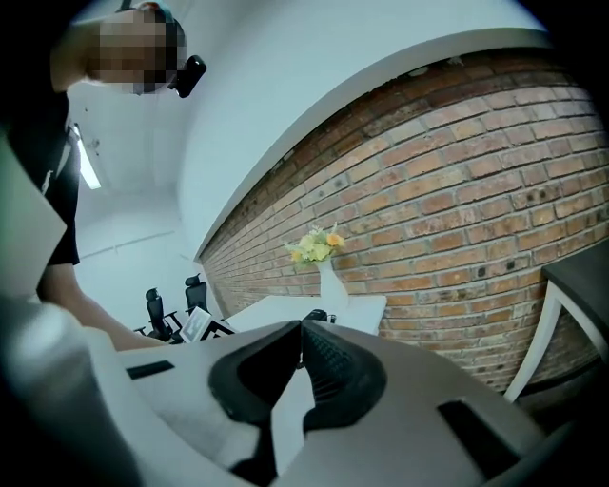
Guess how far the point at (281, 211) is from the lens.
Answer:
71.3 centimeters
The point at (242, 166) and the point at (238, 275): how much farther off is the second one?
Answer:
66.8 centimeters
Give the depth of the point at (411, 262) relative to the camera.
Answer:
39.9 centimeters
